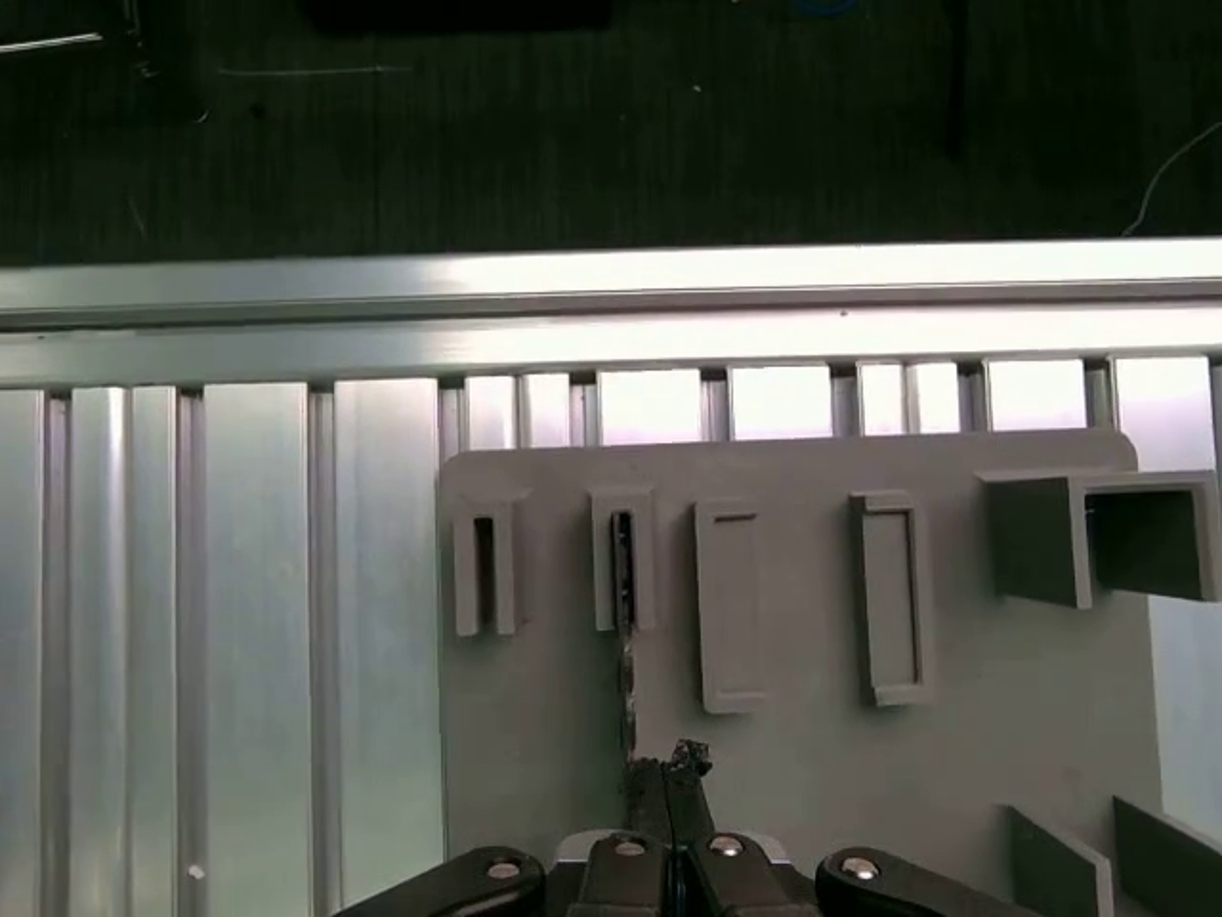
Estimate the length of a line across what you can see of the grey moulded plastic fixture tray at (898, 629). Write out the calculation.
Actual span ≈ 20.8 cm
Edges: (441, 681), (1152, 672)
Apparent span = √((1152 − 441)² + (681 − 672)²) = 711 px
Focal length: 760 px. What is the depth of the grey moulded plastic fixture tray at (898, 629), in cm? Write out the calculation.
Distance from the camera = focal length × actual span / apparent span = 760 × 20.8 / 711 = 22.2 cm
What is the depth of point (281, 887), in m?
0.219
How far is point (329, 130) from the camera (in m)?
1.053
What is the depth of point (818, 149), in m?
1.072
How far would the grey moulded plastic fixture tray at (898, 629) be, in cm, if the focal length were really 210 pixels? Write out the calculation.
Distance from the camera = focal length × actual span / apparent span = 210 × 20.8 / 711 = 6.1 cm
